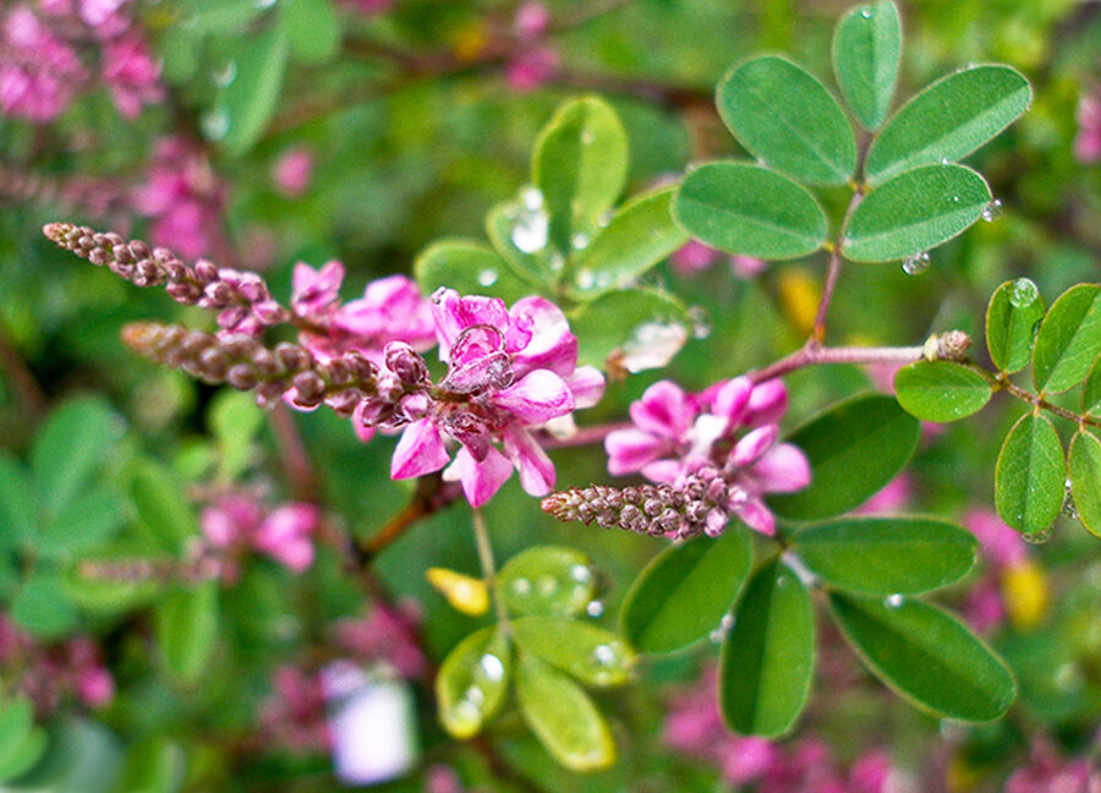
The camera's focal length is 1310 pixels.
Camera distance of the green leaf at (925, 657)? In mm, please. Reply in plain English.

The distance between the lens and the green leaf at (925, 657) is 136 millimeters.

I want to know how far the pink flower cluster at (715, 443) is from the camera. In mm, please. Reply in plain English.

The z-distance from the camera to the pink flower cluster at (715, 443) is 128 millimeters.

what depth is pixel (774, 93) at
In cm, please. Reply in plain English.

The estimated depth of pixel (774, 93) from the camera is 13.5 centimeters.

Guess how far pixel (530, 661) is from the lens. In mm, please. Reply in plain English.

Looking through the camera, pixel (530, 661) is about 146 millimeters away.

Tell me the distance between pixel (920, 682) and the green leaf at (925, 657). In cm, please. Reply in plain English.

The actual distance between pixel (920, 682) and the green leaf at (925, 657) is close to 0.3 centimeters.

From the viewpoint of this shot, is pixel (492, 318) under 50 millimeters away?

no

